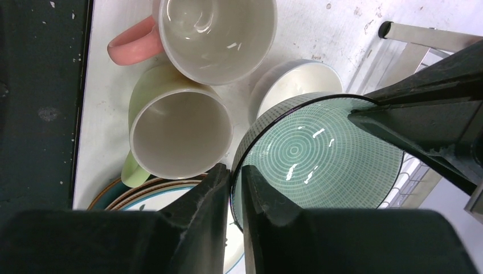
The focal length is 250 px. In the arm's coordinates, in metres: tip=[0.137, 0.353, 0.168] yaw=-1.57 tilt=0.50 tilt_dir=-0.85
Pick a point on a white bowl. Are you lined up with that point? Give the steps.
White bowl: pixel (302, 76)
Spot straight below the gripper: (188, 94)
Offset right in the picture ≈ 0.150 m
Offset up in the picture ≈ -0.006 m (measured parallel to the ground, though from here the point appears above the landing spot)
Picture right, in the arm's axes = (cos(yaw), sin(yaw)) = (cos(-1.57), sin(-1.57)) = (0.001, -1.000)
Picture up, in the arm's axes = (-sin(yaw), cos(yaw)) = (1.000, 0.001)
Move = offset right * picture right + offset up * picture up = 0.150 * (0.001, -1.000) + (-0.006) * (1.000, 0.001) = (-0.006, -0.150) m
Target = tip + move = (0.137, 0.353) + (-0.006, -0.150) = (0.131, 0.203) m
Length of the move = sqrt((-0.006)^2 + (-0.150)^2) = 0.150 m
Lined up (within 0.02 m)? 0.150 >= 0.02, so no
